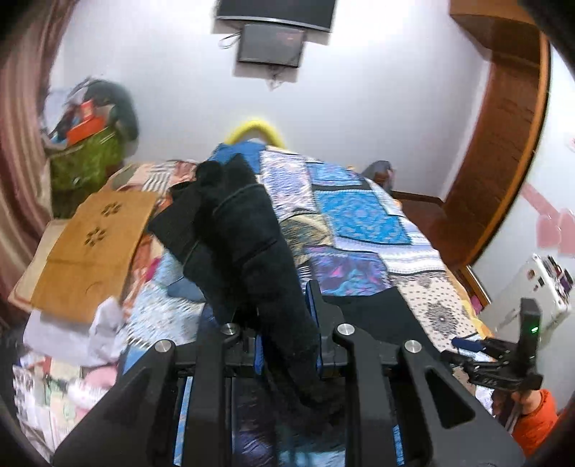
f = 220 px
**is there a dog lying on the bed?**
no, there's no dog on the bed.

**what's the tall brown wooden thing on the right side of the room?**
a door

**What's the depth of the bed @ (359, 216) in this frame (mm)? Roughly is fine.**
641

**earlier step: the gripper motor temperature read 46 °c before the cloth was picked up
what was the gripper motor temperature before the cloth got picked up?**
46 °c

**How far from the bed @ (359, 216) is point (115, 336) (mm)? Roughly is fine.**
712

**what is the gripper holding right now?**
it's holding a piece of dark, black-looking cloth.

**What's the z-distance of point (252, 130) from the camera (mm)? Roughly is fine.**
1404

